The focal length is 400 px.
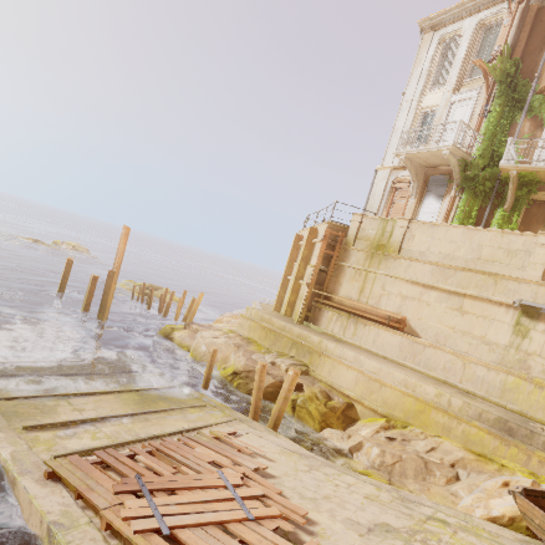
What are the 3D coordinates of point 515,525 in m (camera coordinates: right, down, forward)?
(5.05, 5.30, 8.02)

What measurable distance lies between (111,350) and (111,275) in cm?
400

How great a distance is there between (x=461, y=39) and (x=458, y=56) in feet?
3.66

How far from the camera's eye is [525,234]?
13.9m

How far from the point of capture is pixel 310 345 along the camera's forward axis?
1656 cm

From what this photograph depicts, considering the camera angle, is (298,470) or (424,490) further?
(424,490)

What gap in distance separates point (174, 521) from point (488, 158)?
20503mm

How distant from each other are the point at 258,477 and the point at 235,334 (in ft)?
35.5

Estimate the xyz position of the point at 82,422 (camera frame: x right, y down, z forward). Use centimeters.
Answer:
(-478, 380, 940)

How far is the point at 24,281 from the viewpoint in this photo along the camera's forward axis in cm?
2865

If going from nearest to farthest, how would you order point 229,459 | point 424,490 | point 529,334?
point 229,459 < point 424,490 < point 529,334

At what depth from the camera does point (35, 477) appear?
266 inches

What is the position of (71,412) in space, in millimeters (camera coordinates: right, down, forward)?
(-5313, 3722, 9876)

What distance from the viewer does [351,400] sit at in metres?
14.6

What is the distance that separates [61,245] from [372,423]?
2037 inches

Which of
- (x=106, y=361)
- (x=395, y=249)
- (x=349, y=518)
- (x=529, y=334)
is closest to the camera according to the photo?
(x=349, y=518)

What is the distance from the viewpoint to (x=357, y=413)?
46.7 feet

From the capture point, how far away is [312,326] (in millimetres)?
18731

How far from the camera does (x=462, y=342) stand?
1428 cm

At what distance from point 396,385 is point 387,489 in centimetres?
507

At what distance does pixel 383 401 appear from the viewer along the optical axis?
1366 cm

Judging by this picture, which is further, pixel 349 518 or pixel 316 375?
pixel 316 375
